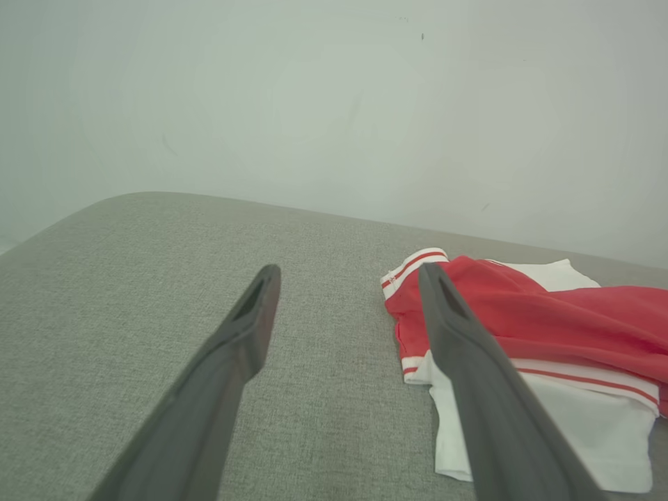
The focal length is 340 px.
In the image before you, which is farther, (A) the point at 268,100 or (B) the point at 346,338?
(A) the point at 268,100

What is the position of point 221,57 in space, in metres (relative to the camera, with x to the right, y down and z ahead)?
(-0.177, -0.306, 0.541)

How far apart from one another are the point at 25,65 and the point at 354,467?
2.568 ft

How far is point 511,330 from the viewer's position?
0.226 metres

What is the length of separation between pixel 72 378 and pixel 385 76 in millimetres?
547

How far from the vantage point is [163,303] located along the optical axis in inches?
10.33

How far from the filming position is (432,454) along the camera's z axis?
0.605ft

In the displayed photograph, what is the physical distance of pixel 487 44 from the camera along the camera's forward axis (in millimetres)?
508

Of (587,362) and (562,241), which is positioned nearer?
(587,362)

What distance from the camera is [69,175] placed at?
0.640 metres

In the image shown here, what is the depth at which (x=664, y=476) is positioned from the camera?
18.4 cm

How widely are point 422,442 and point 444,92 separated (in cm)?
52.6

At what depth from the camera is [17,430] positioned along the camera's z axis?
174 millimetres

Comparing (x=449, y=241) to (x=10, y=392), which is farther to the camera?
(x=449, y=241)

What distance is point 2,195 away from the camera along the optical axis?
666 mm

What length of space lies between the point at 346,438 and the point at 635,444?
0.185 m

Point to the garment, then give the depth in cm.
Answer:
[595,334], 22.4 cm

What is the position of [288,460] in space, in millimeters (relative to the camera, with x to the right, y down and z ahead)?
(-25, 114, 175)
